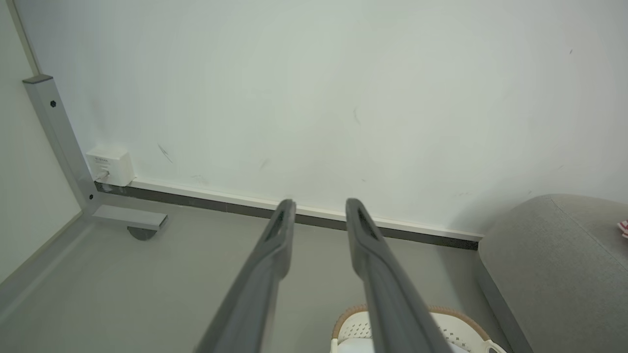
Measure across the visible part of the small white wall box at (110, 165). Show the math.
Actual span ≈ 10.8 cm
Opposite edges: (105, 146), (115, 185)
Apparent span = √((115 - 105)² + (185 - 146)²) = 40 px
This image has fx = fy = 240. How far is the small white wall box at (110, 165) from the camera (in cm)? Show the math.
Distance = focal length · actual span / apparent span = 240 · 10.8 / 40 = 64.8 cm
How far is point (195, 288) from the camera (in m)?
0.549
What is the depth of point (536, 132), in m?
0.578
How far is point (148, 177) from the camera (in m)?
0.699
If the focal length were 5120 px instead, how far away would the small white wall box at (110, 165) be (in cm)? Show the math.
Distance = focal length · actual span / apparent span = 5120 · 10.8 / 40 = 1382.4 cm
